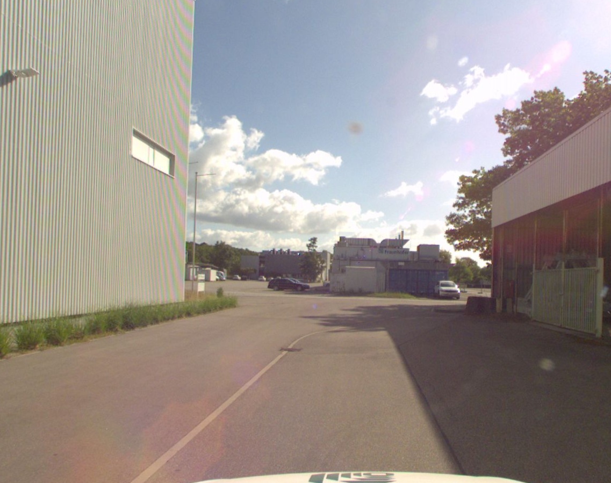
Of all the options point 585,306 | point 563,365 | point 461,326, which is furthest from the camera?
point 461,326

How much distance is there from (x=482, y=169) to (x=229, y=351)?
27840 mm

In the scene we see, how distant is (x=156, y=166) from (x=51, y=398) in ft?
54.5

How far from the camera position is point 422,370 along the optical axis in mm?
8605

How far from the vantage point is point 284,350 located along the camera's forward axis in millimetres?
11858

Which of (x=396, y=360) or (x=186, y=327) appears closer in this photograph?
(x=396, y=360)

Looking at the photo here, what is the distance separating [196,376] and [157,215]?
14.5 m

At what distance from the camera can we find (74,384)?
293 inches

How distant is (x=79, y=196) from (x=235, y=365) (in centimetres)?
919

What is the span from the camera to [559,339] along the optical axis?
40.9 feet

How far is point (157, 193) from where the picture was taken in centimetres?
2184

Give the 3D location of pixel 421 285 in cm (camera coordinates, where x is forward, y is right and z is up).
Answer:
(5137, 1182, -440)

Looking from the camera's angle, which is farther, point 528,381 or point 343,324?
point 343,324

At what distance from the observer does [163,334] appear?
13.6m

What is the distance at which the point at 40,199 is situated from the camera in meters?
14.2

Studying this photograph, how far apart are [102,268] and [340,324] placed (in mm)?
8065

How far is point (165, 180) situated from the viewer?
74.7 ft

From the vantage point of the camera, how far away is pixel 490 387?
713 cm

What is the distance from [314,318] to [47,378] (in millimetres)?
13075

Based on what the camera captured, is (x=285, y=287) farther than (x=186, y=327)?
Yes

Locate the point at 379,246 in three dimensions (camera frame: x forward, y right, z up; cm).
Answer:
(6446, 954, -72)

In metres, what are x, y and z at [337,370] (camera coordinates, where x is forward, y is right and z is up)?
(8.79, 0.58, -2.19)

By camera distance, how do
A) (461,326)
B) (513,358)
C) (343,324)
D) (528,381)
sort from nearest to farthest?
(528,381) → (513,358) → (461,326) → (343,324)
